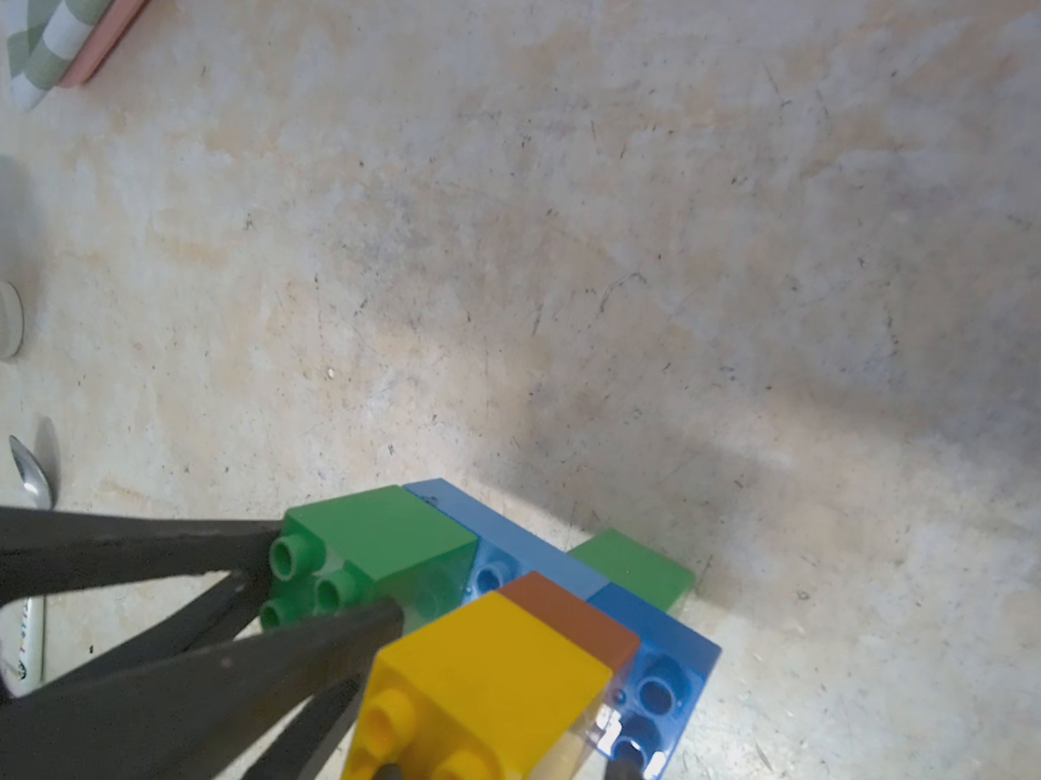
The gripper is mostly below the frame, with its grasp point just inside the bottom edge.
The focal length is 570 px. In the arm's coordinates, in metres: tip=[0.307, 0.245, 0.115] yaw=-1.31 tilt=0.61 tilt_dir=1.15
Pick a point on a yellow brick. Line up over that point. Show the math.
Yellow brick: pixel (483, 675)
Going straight down, the gripper lands at: (517, 774)
Offset right in the picture ≈ -0.004 m
Offset up in the picture ≈ 0.017 m
Picture right, in the arm's axes = (cos(yaw), sin(yaw)) = (cos(-1.31), sin(-1.31)) = (0.258, -0.966)
Picture up, in the arm's axes = (-sin(yaw), cos(yaw)) = (0.966, 0.258)
Move = offset right × picture right + offset up × picture up = -0.004 × (0.258, -0.966) + 0.017 × (0.966, 0.258) = (0.015, 0.008) m
New position = tip + move = (0.307, 0.245) + (0.015, 0.008) = (0.322, 0.253) m
Length of the move = √(0.015² + 0.008²) = 0.017 m
Lined up already (within 0.02 m)? 0.017 < 0.02, so yes
